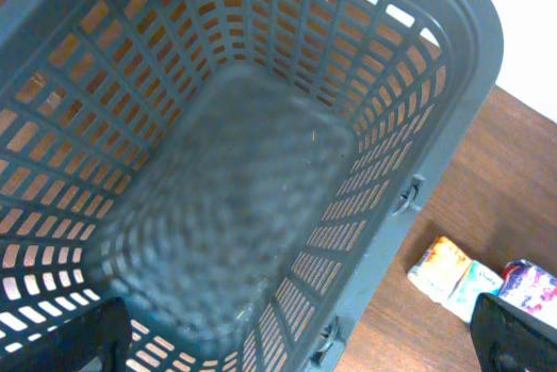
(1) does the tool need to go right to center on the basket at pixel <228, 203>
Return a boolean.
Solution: false
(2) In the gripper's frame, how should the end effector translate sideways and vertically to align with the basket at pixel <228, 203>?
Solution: Aligning the claw with the basket at pixel <228, 203> in the gripper's frame takes 4.0 in left and 5.7 in down.
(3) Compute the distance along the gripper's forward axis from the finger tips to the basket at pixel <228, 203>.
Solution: Only counting the approach direction, the basket at pixel <228, 203> is forward of the fingertip plane by 13.5 in.
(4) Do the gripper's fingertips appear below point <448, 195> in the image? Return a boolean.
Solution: True.
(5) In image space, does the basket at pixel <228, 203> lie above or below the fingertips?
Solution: The basket at pixel <228, 203> appears above the fingertips in the image.
